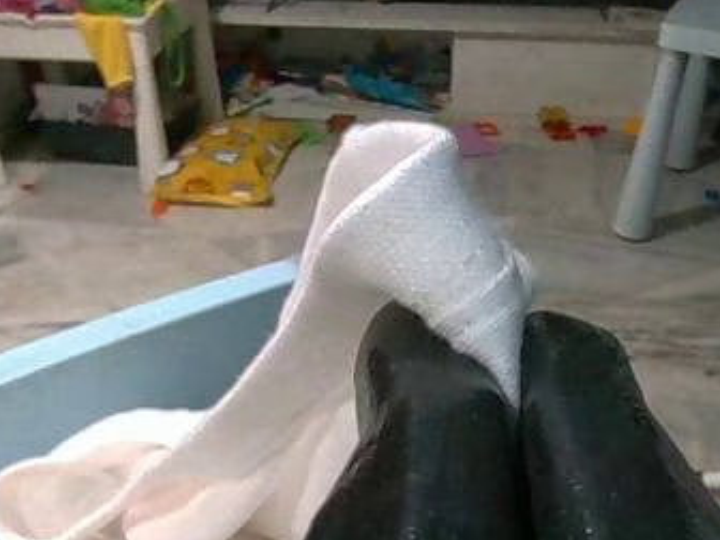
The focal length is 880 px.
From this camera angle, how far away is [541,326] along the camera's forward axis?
3.27 inches

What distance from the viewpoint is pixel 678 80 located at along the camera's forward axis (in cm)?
146.1

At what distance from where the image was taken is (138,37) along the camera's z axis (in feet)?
5.272

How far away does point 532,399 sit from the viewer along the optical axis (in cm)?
7.3

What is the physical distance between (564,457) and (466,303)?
20mm

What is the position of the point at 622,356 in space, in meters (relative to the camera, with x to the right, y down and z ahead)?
(0.024, 0.008, 0.078)

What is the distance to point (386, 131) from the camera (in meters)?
0.093

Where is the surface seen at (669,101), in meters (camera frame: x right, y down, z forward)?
(0.530, -0.287, 1.471)

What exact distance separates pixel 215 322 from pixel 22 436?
0.315 feet

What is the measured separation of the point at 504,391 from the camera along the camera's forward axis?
0.076 metres

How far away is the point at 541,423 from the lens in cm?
6.9

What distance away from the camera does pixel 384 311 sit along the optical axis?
0.089 metres

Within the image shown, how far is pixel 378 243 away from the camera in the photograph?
84 mm

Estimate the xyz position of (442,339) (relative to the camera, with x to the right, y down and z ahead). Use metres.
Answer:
(0.008, 0.007, 0.081)
